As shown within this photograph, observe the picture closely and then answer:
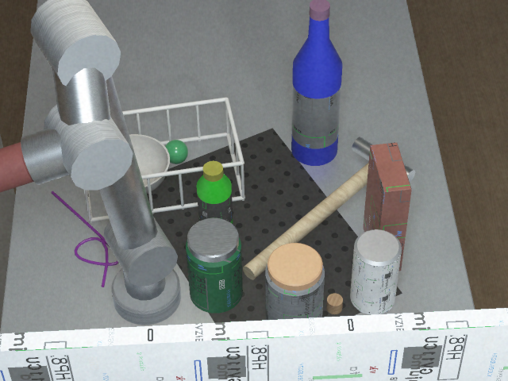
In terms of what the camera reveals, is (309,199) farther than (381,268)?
Yes

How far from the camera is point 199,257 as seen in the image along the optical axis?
1.610 metres

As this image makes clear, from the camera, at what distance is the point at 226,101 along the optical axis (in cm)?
187.3

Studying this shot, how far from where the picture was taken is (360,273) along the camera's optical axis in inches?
64.29

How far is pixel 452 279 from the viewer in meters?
1.736

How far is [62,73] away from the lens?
4.232ft

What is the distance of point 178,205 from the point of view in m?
1.832

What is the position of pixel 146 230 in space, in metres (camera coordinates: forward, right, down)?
(1.567, -0.144, 0.054)

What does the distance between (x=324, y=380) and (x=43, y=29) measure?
501mm

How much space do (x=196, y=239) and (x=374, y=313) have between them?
0.931 feet

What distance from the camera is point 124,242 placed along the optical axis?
1.578 meters

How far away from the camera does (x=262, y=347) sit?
1111mm

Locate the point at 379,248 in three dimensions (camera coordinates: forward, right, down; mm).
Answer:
(1620, 175, 81)

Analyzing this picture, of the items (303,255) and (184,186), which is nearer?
(303,255)

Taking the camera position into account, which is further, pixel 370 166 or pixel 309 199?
pixel 309 199

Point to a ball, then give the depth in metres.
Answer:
(177,151), 1.873 metres

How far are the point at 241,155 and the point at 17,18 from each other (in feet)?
6.411

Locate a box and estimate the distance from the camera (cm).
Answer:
[387, 192], 161.0 cm

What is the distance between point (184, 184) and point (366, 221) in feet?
0.999
